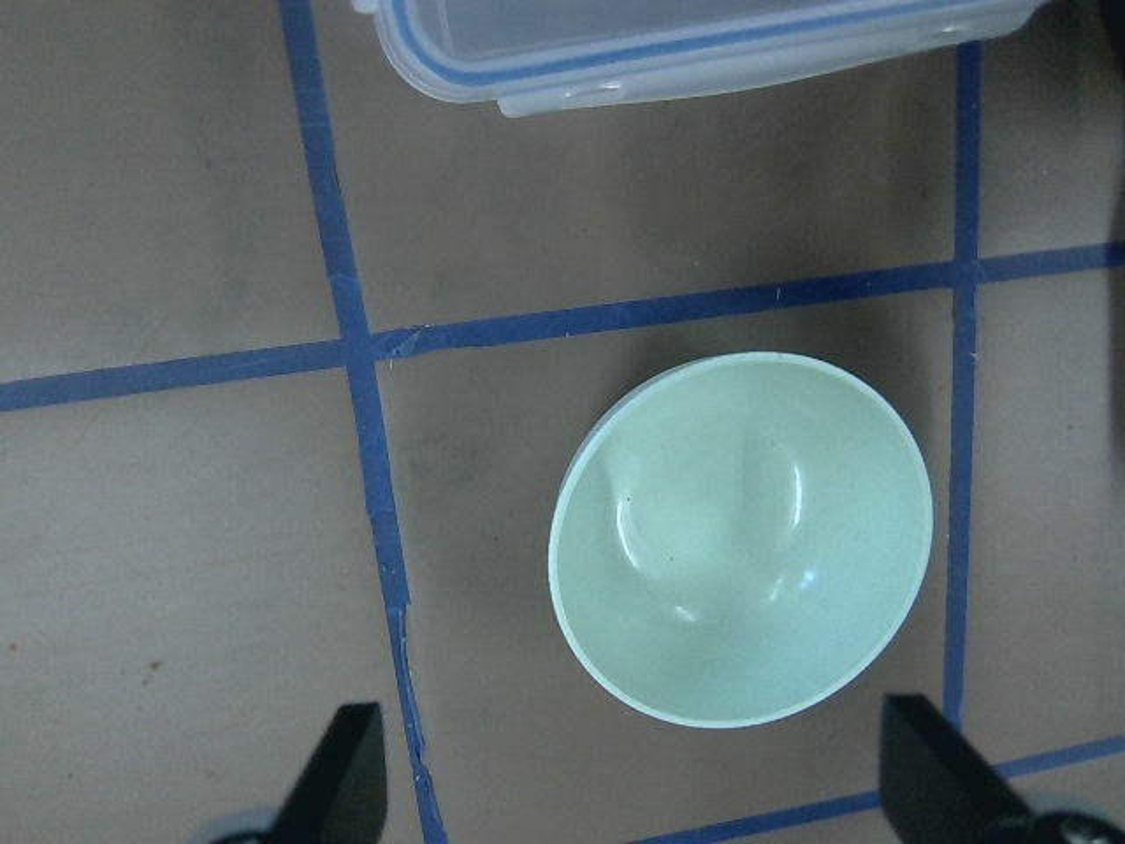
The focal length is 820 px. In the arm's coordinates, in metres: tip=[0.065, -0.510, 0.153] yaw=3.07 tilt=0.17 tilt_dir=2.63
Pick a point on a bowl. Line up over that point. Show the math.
Bowl: at (744, 523)
Where the gripper would land: (550, 537)
Gap right in the picture ≈ 0.084 m
Gap up in the picture ≈ -0.016 m
Picture right, in the arm's axes = (cos(yaw), sin(yaw)) = (cos(3.07), sin(3.07)) = (-0.997, 0.072)
Picture up, in the arm's axes = (-sin(yaw), cos(yaw)) = (-0.072, -0.997)
Move = gap right * picture right + gap up * picture up = 0.084 * (-0.997, 0.072) + (-0.016) * (-0.072, -0.997) = (-0.083, 0.022) m
Target = tip + move = (0.065, -0.510) + (-0.083, 0.022) = (-0.018, -0.488) m
Length of the move = sqrt((-0.083)^2 + 0.022^2) = 0.086 m
Already lined up (within 0.02 m)? 0.086 >= 0.02, so no
